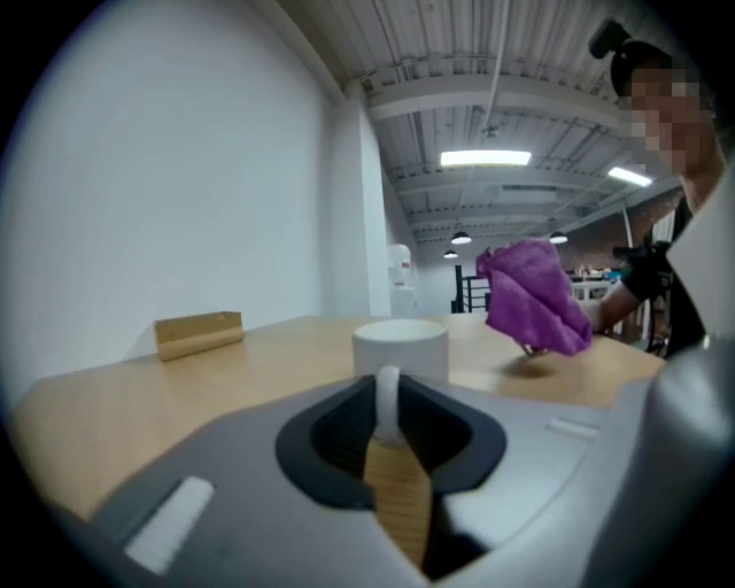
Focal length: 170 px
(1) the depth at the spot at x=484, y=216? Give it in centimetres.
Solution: 374.1 centimetres.
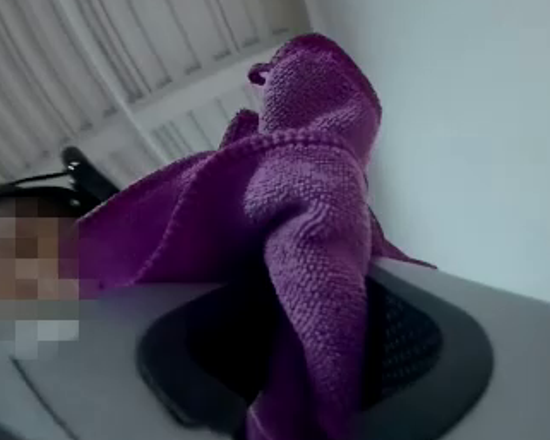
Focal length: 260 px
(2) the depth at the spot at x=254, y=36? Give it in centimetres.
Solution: 158.2 centimetres.
